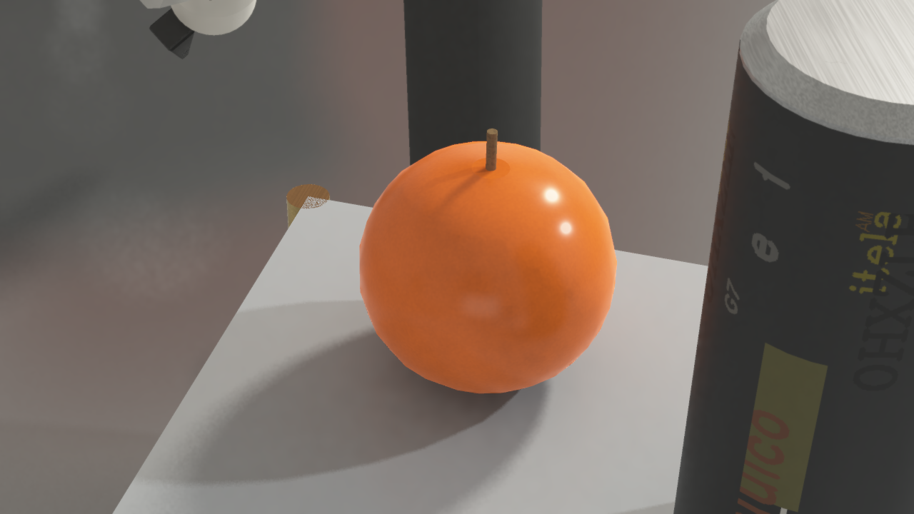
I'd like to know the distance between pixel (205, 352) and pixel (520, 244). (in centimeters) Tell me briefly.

It comes to 80.9 centimetres.

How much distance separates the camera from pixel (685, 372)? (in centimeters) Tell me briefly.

Approximately 40.9 centimetres.

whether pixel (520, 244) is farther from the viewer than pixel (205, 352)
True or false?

False.

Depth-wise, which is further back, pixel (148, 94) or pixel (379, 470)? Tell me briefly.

Pixel (148, 94) is further away.

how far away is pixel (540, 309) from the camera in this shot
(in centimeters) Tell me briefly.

Roughly 36.7 centimetres from the viewpoint.

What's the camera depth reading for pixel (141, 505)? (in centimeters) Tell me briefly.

About 36.8 centimetres from the camera.

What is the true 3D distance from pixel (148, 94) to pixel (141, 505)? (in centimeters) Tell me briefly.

They're about 109.8 centimetres apart.

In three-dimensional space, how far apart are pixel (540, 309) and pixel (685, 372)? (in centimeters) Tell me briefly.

That's roughly 6.0 centimetres.

